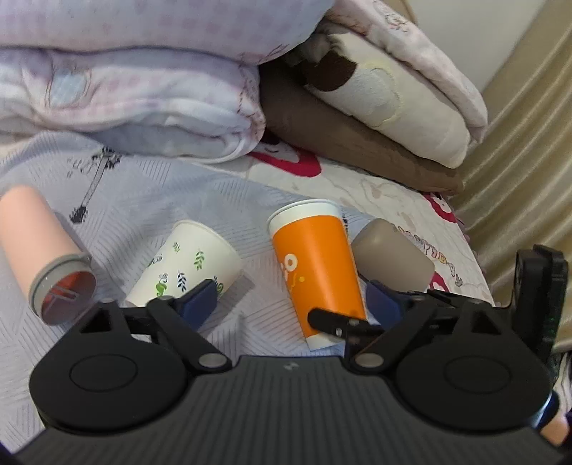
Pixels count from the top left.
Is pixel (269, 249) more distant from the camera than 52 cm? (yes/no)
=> No.
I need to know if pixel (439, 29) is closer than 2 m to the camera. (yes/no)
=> Yes.
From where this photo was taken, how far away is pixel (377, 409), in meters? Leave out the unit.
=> 0.043
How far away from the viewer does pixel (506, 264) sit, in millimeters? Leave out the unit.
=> 723
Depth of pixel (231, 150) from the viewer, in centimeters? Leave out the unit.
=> 34.5
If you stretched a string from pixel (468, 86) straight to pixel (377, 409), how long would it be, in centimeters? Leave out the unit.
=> 70.3
